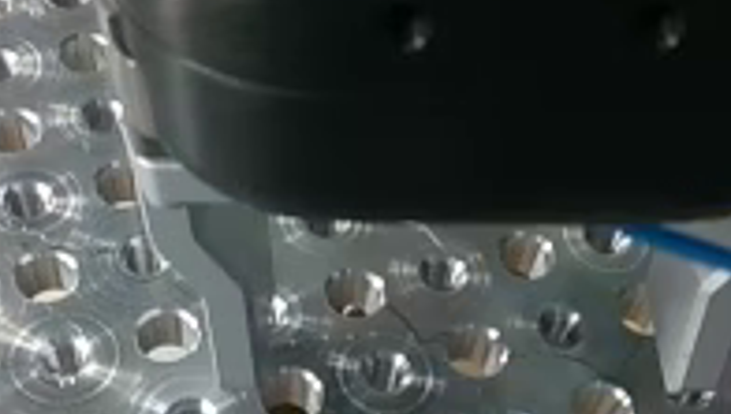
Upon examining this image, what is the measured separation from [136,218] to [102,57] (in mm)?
34

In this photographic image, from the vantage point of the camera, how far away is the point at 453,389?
161mm

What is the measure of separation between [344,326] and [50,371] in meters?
0.04

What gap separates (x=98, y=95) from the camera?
0.19 meters

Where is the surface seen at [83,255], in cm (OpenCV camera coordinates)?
(-4.2, 0.7, 16.8)

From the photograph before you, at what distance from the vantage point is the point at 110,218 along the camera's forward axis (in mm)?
173

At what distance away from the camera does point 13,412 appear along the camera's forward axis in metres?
0.15

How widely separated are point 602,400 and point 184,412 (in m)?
0.06

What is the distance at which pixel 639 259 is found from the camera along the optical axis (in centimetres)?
17.9

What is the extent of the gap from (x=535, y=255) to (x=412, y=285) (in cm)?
2.1

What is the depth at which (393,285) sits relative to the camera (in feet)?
0.56

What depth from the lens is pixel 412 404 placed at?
0.16 meters

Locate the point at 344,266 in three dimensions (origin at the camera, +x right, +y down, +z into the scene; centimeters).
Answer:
(-0.3, 0.9, 17.2)

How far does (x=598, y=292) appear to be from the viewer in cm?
17.4

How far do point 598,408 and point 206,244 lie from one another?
6.4cm

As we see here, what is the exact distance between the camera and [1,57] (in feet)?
0.63

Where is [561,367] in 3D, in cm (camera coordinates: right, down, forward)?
(2.9, 2.4, 16.5)
